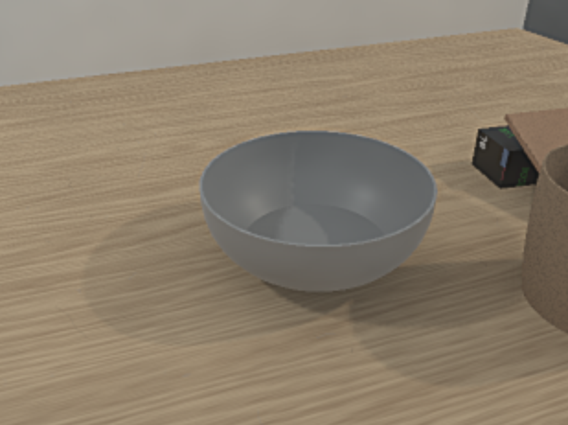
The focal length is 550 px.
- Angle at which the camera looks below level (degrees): 32 deg
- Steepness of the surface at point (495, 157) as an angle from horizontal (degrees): 90 deg
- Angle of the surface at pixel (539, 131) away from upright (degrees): 68 deg
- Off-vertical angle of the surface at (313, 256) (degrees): 2 deg
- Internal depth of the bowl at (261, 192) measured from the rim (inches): 2 inches
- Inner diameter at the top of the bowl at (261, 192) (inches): 5 inches
